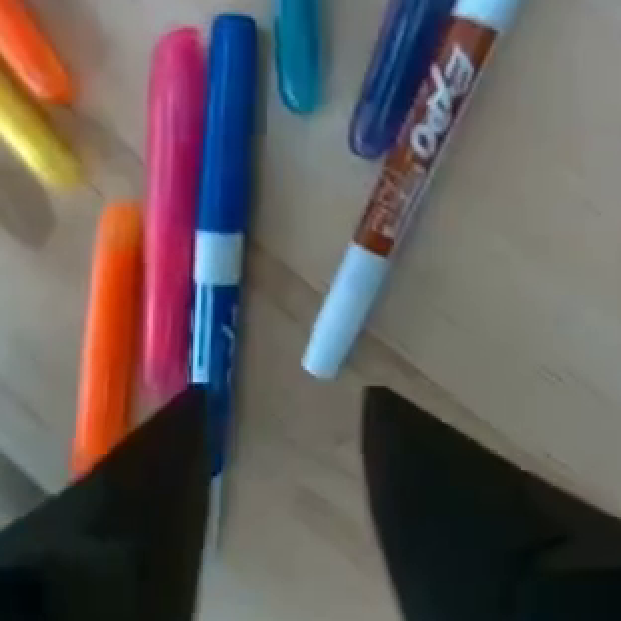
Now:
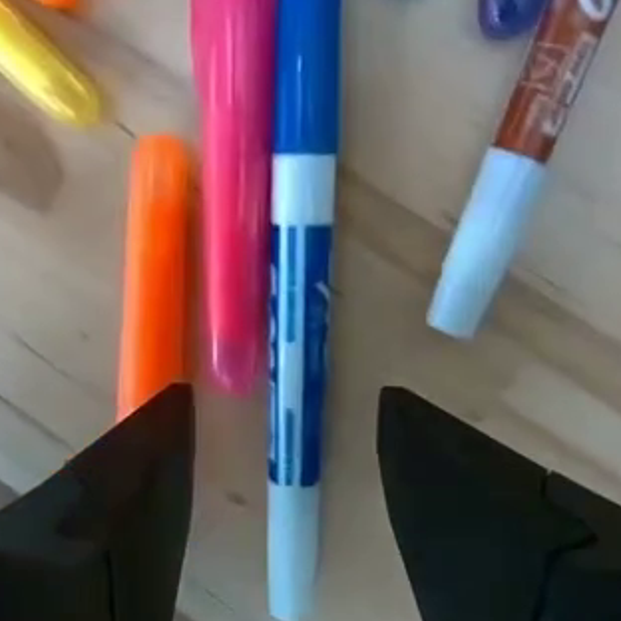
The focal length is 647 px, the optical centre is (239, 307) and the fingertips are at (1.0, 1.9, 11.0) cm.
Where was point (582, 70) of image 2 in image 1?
[414, 191]
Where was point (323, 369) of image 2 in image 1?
[226, 388]
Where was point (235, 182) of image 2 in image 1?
[169, 246]
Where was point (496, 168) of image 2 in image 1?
[353, 258]
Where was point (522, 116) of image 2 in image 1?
[371, 221]
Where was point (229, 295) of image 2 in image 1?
[161, 328]
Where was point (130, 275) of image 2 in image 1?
[93, 305]
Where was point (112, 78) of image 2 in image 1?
[91, 154]
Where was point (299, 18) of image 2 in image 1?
[219, 135]
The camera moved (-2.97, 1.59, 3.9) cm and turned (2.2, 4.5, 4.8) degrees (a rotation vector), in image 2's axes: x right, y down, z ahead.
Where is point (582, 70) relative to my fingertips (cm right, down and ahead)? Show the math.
In image 1: (414, 191)
Lens distortion: small
With the camera's turn undone = (414, 191) rotated by (-2.2, -4.5, -4.8) degrees = (351, 206)
Parallax in x = 351 - 582 = -231 px
Pixels from centre = 351 - 239 = 112 px
Depth = (focal length * move right - pixels from centre * move ahead) / parallax = (647 * (-2.97) - 112 * 3.9) / (-231) = (-1921.59 - 436.8) / (-231) = -2358.39 / (-231) = 10.2 cm
Right of the camera = (x - centre x) * depth / focal length = (582 - 239) * 10.2 / 647 = 5.4 cm
Down from the camera = (y - centre y) * depth / focal length = (70 - 307) * 10.2 / 647 = -3.7 cm
From the fingertips = (right, down, depth) - fingertips = (5.4, -3.7, 10.2) - (1.0, 1.9, 11.0) = (4.4, -5.6, -0.8) cm
If I closed now, would that point be between the fingertips? no
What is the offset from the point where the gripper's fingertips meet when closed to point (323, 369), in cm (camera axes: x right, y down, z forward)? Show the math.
In image 1: (226, 388)
Lens distortion: small
With the camera's turn undone = (226, 388) rotated by (-2.2, -4.5, -4.8) degrees = (183, 417)
Parallax in x = 183 - 323 = -140 px
Pixels from centre = 183 - 239 = -56 px
Depth = (focal length * move right - pixels from centre * move ahead) / parallax = (647 * (-2.97) - (-56) * 3.9) / (-140) = (-1921.59 - (-218.4)) / (-140) = -1703.19 / (-140) = 12.2 cm
Right of the camera = (x - centre x) * depth / focal length = (323 - 239) * 12.2 / 647 = 1.6 cm
Down from the camera = (y - centre y) * depth / focal length = (369 - 307) * 12.2 / 647 = 1.2 cm
From the fingertips = (right, down, depth) - fingertips = (1.6, 1.2, 12.2) - (1.0, 1.9, 11.0) = (0.6, -0.7, 1.2) cm
If I closed now, would that point be between the fingertips? maybe
